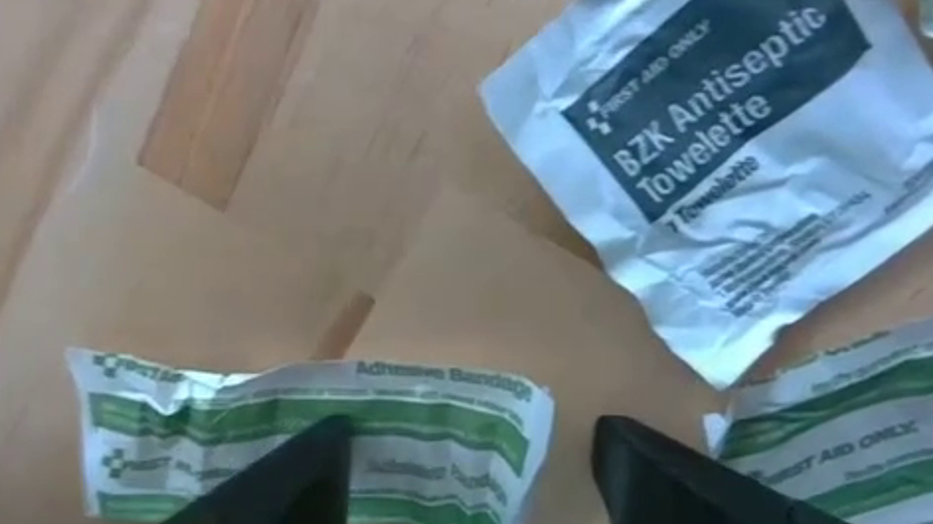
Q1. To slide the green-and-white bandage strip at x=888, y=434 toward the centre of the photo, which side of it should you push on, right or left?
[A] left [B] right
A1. [B] right

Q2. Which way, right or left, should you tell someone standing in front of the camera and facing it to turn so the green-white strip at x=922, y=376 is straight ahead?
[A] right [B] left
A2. [B] left

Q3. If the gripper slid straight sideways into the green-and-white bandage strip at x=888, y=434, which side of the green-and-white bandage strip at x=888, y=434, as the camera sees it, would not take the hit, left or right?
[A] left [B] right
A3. [B] right

